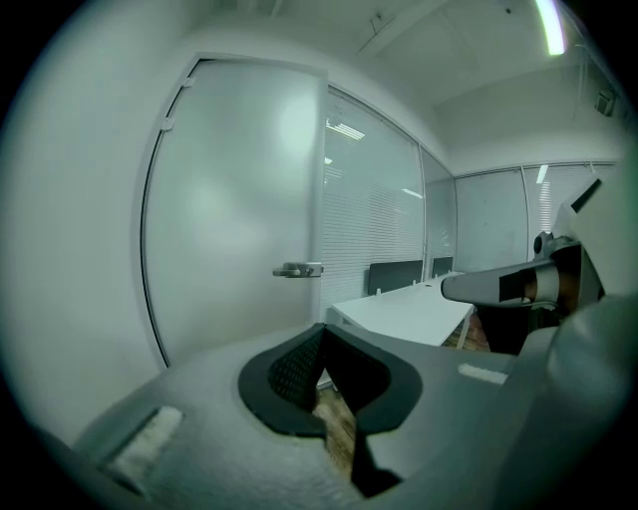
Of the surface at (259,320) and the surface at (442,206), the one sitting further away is the surface at (442,206).
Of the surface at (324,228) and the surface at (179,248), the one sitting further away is the surface at (324,228).
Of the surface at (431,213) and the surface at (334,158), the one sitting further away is the surface at (431,213).
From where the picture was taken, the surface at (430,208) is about 139.8 centimeters away.
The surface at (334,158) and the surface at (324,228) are 44.8 centimeters apart.
